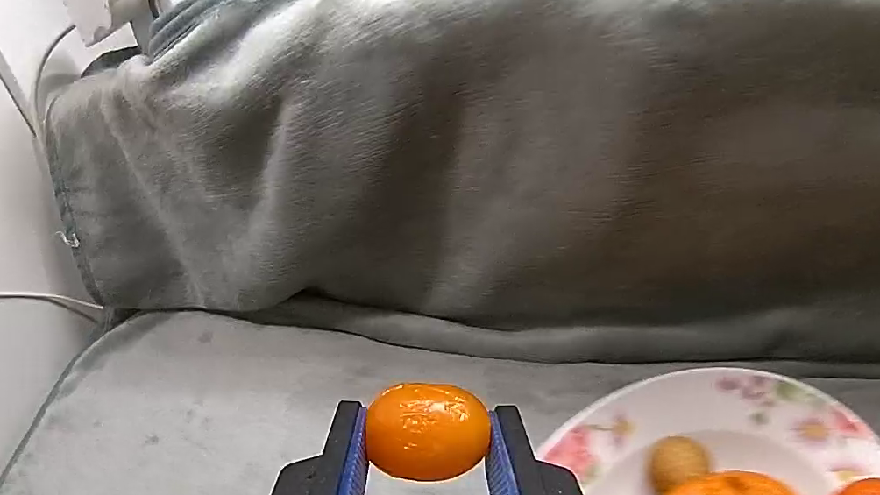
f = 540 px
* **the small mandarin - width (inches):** 1.1
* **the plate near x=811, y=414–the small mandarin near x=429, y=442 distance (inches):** 7.3
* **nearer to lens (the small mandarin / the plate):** small mandarin
